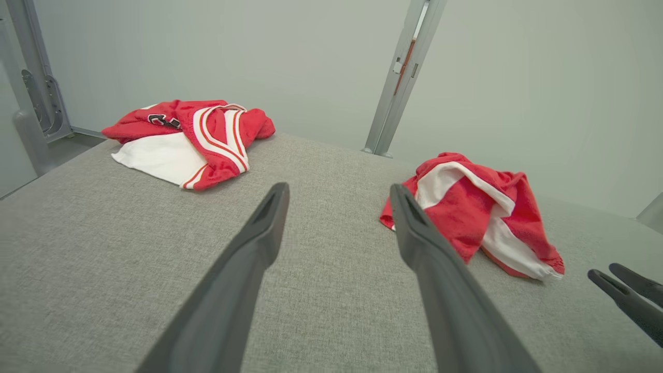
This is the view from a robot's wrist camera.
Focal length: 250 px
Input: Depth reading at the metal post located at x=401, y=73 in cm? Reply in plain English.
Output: The depth of the metal post located at x=401, y=73 is 65.3 cm.
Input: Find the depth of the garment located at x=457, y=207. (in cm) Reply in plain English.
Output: The garment located at x=457, y=207 lies at roughly 24.9 cm from the camera.
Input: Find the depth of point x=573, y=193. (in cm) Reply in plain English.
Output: The estimated depth of point x=573, y=193 from the camera is 79.7 cm.
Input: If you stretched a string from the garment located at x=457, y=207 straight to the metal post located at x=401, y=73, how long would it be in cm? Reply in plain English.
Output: The segment joining the garment located at x=457, y=207 and the metal post located at x=401, y=73 has a length of 50.7 cm.
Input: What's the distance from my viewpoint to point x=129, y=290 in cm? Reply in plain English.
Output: The estimated depth of point x=129, y=290 from the camera is 17.5 cm.
